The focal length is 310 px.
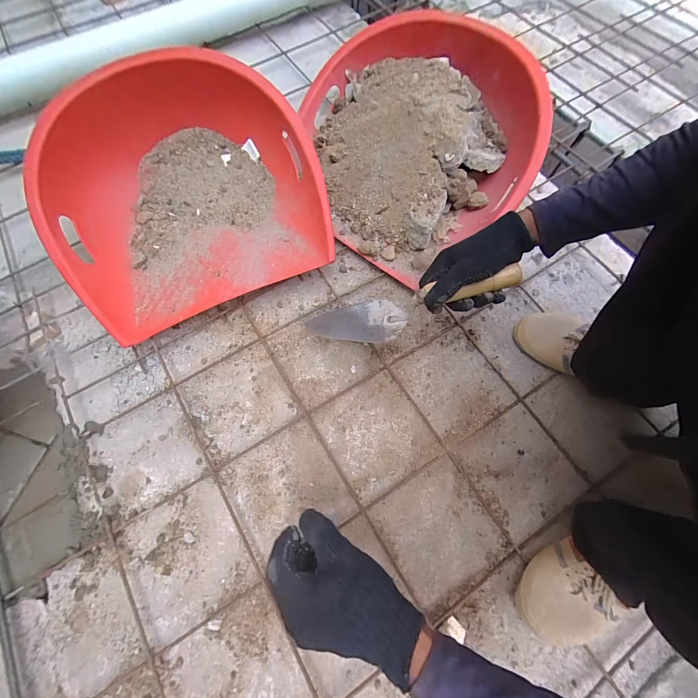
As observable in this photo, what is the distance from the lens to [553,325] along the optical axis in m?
0.520

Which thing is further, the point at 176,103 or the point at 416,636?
the point at 176,103

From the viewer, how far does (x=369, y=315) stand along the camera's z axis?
1.580 ft

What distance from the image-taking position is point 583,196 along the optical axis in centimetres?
36.2

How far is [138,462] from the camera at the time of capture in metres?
0.481

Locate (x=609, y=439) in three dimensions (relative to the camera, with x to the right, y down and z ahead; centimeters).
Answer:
(40.6, 14.2, 49.0)

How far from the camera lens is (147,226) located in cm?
60.2

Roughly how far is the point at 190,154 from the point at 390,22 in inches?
17.33

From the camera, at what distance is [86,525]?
1.478 feet

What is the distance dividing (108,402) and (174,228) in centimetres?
33.1

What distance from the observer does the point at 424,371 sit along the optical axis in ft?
1.717

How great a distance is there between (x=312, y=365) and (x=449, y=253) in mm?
273

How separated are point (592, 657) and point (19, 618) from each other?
74.2 cm

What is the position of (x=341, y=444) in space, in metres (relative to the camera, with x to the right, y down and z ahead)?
(-0.011, 0.147, 0.484)

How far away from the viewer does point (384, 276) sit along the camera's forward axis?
22.70 inches

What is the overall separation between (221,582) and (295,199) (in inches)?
24.47

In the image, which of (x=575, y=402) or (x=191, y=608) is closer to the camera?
(x=191, y=608)

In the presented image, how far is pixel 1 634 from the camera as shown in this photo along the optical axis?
40.8 cm

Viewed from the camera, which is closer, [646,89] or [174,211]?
[174,211]

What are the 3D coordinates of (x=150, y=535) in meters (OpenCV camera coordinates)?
(-0.281, 0.264, 0.445)

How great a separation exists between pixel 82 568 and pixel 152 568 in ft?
0.322

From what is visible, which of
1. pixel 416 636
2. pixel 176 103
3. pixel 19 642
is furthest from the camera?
pixel 176 103

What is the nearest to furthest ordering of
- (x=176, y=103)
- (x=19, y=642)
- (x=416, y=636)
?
(x=416, y=636), (x=19, y=642), (x=176, y=103)
